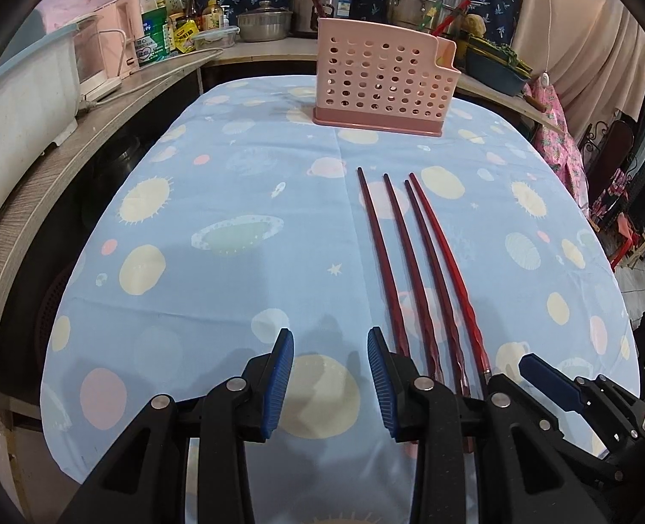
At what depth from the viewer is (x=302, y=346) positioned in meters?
0.154

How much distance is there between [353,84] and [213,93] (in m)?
0.297

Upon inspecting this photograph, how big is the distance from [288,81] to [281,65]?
14.8cm

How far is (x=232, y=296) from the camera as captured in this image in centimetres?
16.9

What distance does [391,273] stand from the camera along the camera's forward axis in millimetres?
185

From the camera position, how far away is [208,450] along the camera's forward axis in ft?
0.157

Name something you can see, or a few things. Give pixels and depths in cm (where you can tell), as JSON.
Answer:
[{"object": "wooden counter", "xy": [43, 168]}, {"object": "pink perforated utensil holder", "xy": [384, 91], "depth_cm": 26.6}, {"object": "white appliance", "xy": [30, 91]}, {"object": "blue patterned tablecloth", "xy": [226, 244], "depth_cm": 19.3}]

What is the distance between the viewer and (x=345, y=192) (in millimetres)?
231

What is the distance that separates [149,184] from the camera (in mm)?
234

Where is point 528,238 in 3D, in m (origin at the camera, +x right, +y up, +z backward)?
(0.221, 0.026, -0.217)

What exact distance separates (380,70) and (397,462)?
365mm

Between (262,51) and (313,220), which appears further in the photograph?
(262,51)

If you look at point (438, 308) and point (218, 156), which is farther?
point (218, 156)

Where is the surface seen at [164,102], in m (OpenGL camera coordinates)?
(-0.349, 0.351, -0.420)

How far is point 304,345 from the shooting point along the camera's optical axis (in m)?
0.154

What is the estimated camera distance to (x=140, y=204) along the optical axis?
21.6cm

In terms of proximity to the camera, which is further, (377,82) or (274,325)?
(377,82)

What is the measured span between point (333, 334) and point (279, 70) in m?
0.636
